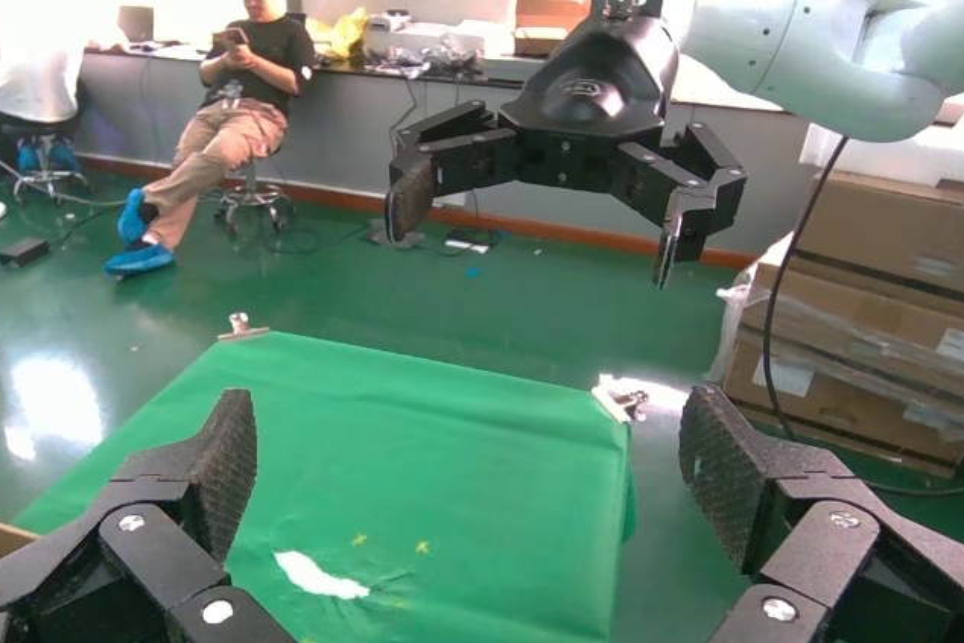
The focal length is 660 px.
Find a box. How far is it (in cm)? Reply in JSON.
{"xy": [952, 250], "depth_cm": 153.9}
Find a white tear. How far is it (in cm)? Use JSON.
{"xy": [300, 566], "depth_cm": 61.9}
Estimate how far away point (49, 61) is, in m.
3.37
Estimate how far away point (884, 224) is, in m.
1.59
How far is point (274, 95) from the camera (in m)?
3.23
